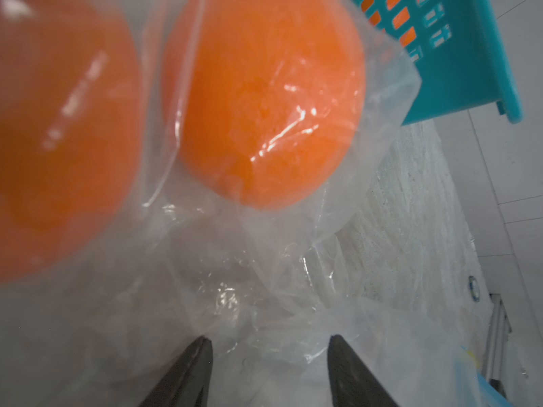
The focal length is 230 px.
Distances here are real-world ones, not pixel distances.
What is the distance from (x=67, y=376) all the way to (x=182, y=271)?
45mm

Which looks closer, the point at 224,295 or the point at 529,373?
the point at 224,295

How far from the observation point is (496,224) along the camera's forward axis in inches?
17.86

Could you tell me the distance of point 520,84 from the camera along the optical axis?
395 millimetres

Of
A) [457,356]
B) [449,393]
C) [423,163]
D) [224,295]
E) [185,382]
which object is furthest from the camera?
[423,163]

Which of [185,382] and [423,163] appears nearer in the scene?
[185,382]

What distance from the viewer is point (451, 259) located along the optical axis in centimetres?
33.4

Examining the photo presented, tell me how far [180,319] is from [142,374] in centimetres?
2.0

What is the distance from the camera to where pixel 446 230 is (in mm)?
347

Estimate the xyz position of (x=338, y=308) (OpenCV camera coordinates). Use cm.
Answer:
(4.6, 6.8, 15.4)

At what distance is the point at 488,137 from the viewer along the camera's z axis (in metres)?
0.435

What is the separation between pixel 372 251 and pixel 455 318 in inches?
8.22

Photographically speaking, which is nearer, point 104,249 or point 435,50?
point 104,249

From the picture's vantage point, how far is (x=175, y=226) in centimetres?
9.9

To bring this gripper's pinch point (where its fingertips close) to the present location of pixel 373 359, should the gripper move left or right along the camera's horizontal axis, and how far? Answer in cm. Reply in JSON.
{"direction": "right", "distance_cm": 7.8}

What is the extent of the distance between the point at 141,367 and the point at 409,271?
0.250 metres

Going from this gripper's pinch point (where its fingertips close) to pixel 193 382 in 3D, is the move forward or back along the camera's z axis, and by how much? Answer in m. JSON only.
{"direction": "back", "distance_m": 0.023}

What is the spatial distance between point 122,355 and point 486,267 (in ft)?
2.147

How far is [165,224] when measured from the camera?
0.097 metres

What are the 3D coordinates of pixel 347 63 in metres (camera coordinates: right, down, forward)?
(0.022, -0.038, 0.068)

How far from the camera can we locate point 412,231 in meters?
0.265

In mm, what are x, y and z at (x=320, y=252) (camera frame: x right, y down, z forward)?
(33, 32, 155)

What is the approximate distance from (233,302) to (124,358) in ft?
0.150

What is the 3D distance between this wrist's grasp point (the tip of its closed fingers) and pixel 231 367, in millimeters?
26

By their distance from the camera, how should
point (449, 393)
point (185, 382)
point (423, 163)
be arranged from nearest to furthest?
1. point (185, 382)
2. point (449, 393)
3. point (423, 163)

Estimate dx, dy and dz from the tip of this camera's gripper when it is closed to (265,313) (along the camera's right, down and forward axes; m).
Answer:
(-0.004, 0.001, 0.024)

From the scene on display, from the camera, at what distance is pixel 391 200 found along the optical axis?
24.6cm
